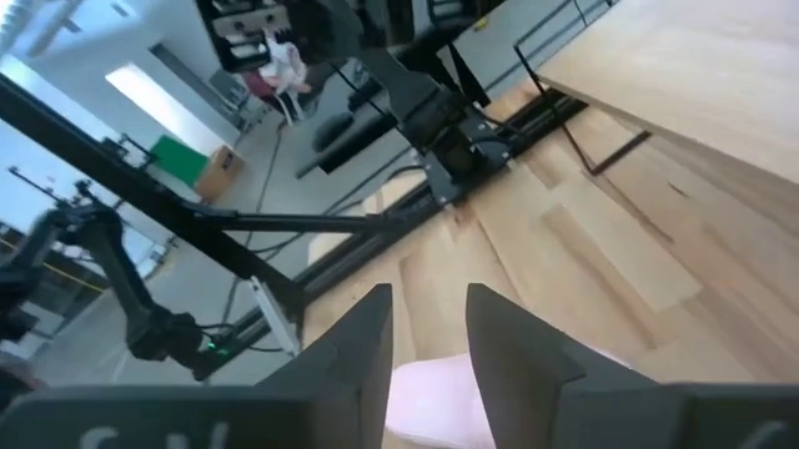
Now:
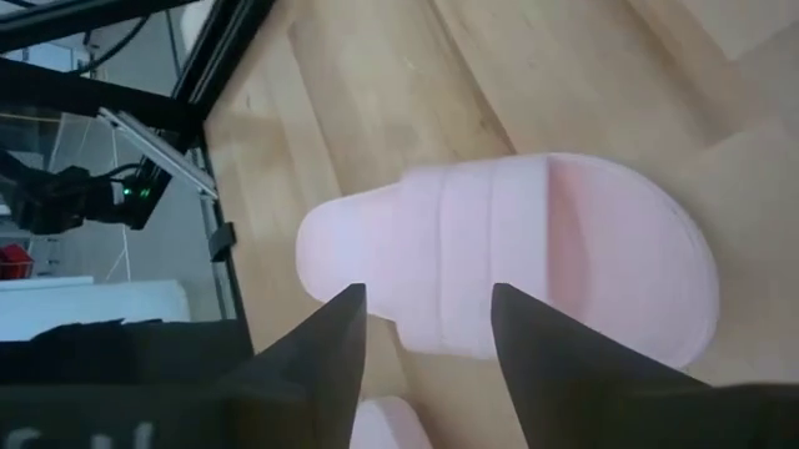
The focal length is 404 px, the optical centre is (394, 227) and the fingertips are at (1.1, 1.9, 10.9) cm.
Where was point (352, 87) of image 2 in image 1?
[440, 299]
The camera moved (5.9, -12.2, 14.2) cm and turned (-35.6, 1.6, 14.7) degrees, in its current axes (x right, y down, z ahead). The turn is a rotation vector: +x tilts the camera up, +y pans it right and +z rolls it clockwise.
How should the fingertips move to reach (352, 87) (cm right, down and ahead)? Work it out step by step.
Match in image 1: (440, 299)
Lens distortion: small
Without the rotation = (440, 299) rotated by (35.6, -1.6, -14.7) degrees = (415, 23)
Disparity in y = 23 - 87 = -64 px
Pixels from centre = 23 - 227 = -204 px
Depth = (focal length * move down - pixels from centre * move ahead) / disparity = (404 * (-12.2) - (-204) * 14.2) / (-64) = (-4928.8 - (-2896.8)) / (-64) = -2032 / (-64) = 31.8 cm
Right of the camera = (x - centre x) * depth / focal length = (352 - 394) * 31.8 / 404 = -3.3 cm
Down from the camera = (y - centre y) * depth / focal length = (87 - 227) * 31.8 / 404 = -11.0 cm
From the fingertips = (right, down, depth) - fingertips = (-3.3, -11.0, 31.8) - (1.1, 1.9, 10.9) = (-4.4, -12.9, 20.9) cm
Between the fingers? no
